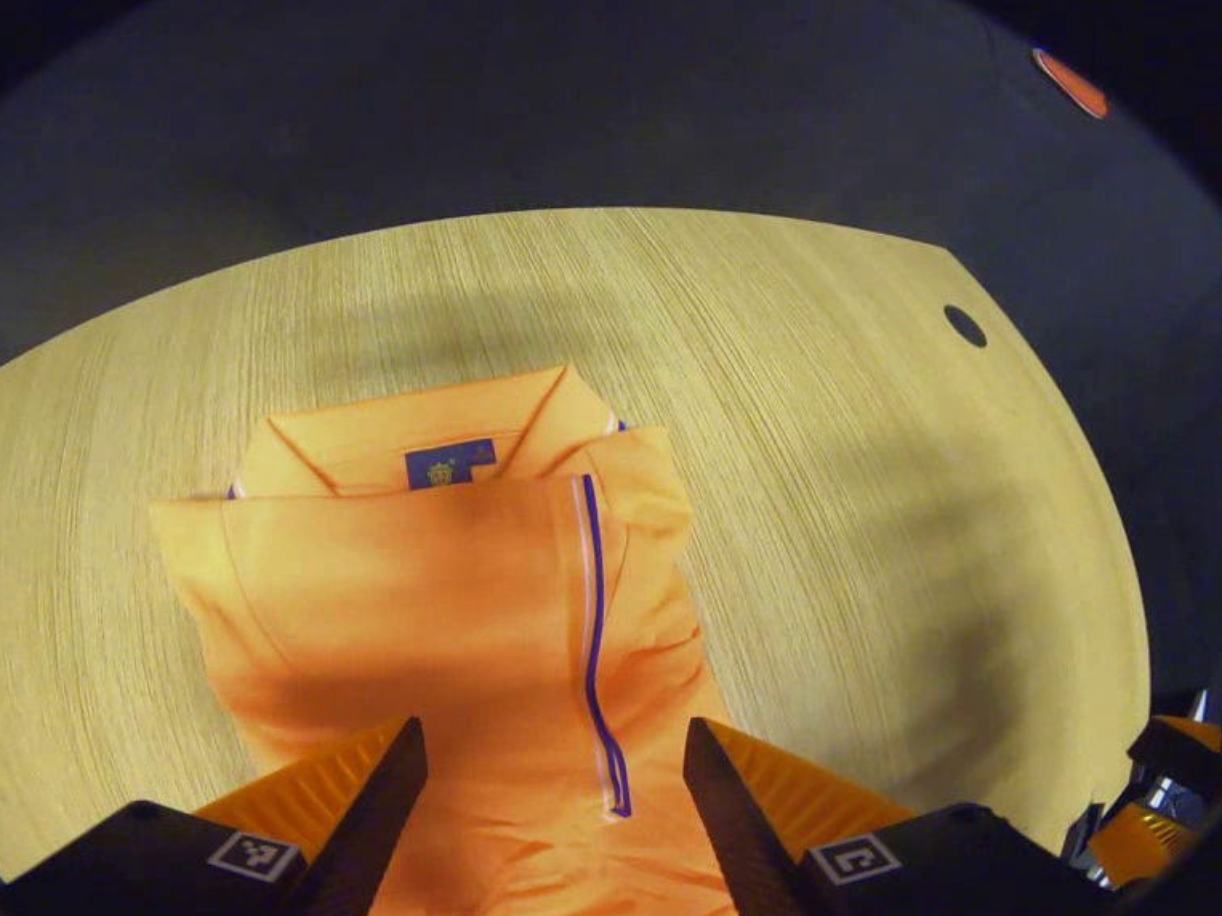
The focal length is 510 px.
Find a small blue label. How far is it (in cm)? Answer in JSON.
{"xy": [447, 465], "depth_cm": 22.8}
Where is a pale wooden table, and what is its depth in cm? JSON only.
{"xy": [907, 543], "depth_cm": 24.8}
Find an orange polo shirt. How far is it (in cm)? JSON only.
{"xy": [428, 622], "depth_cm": 18.8}
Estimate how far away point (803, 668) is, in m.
0.216
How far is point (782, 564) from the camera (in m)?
0.235
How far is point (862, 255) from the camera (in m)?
0.356
